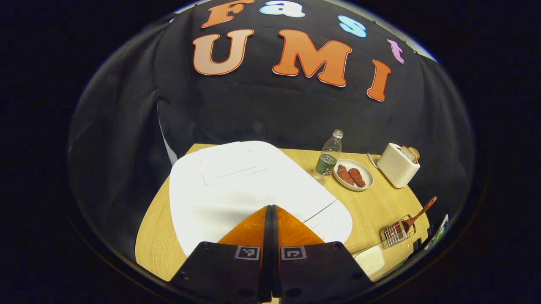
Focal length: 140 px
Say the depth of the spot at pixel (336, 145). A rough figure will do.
approximately 364 millimetres

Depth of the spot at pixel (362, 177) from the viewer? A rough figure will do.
approximately 482 millimetres

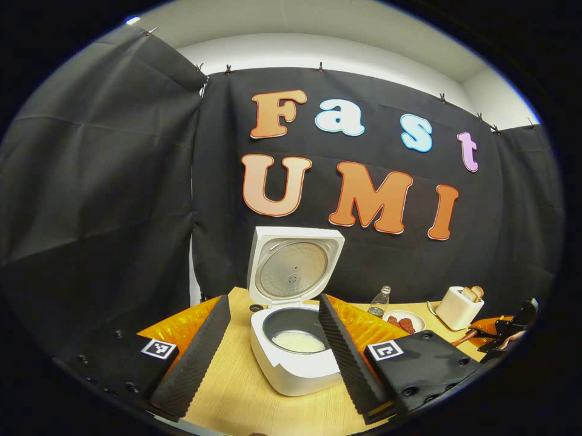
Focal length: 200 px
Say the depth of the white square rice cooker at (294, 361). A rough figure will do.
approximately 276 millimetres

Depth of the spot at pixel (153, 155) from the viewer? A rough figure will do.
approximately 603 millimetres

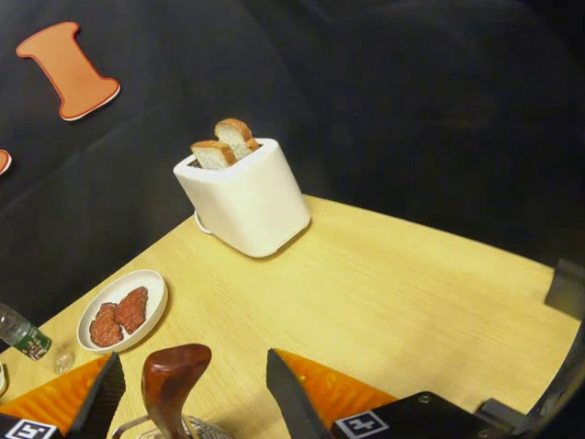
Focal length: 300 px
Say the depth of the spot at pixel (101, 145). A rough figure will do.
approximately 560 millimetres

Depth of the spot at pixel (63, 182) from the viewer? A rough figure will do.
approximately 520 millimetres

